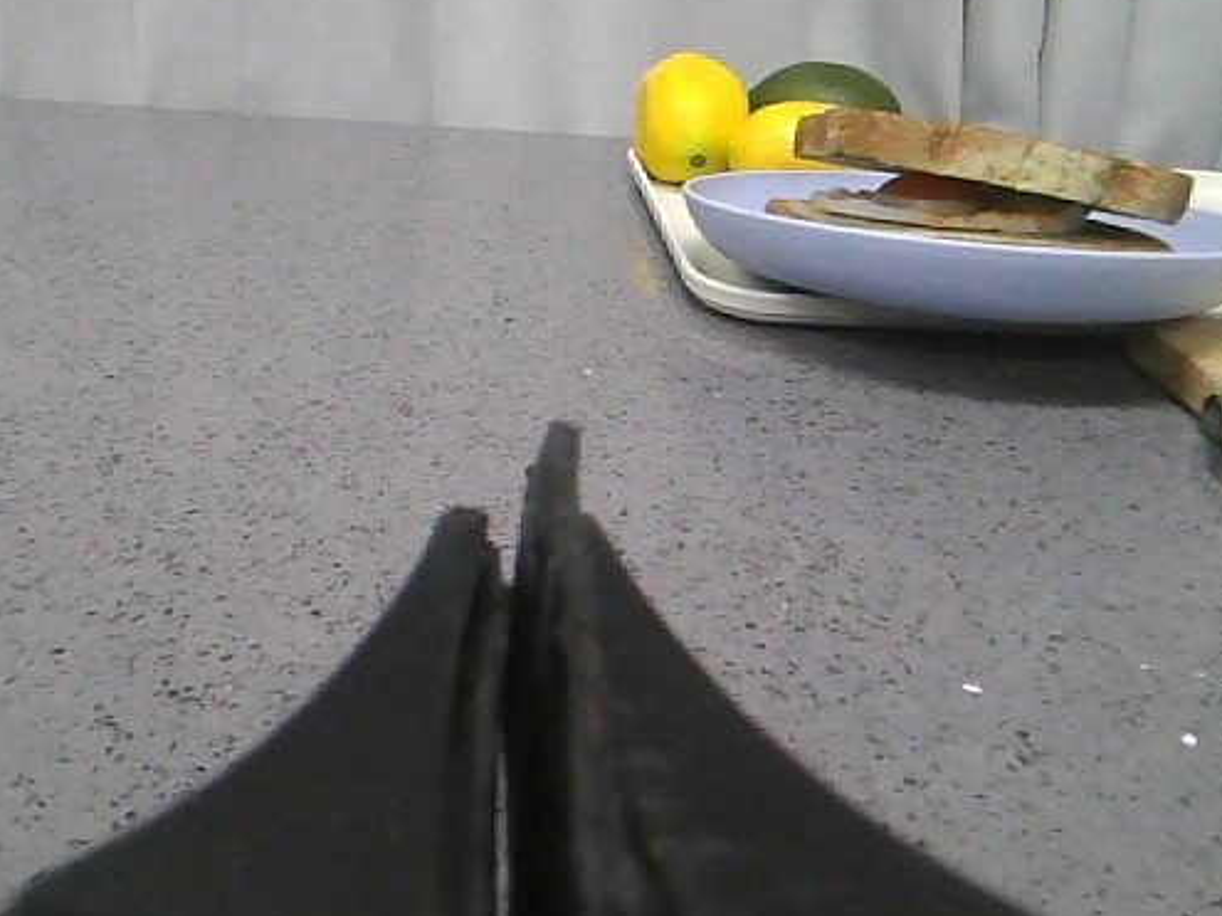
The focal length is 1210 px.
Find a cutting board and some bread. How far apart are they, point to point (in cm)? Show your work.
Cutting board: pixel (1188, 354), depth ≈ 41.6 cm
Bread: pixel (855, 137), depth ≈ 43.3 cm
Offset in the image plane ≈ 13.3 cm
Depth offset = 43.3 - 41.6 = 1.7 cm
Total distance = √(offset in the image plane² + depth offset²) = √(13.3² + 1.7²) = 13.4 cm
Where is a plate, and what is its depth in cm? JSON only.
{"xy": [892, 267], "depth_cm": 39.7}
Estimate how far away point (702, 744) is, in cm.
7.8
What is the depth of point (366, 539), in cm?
30.2
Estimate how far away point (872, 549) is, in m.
0.31
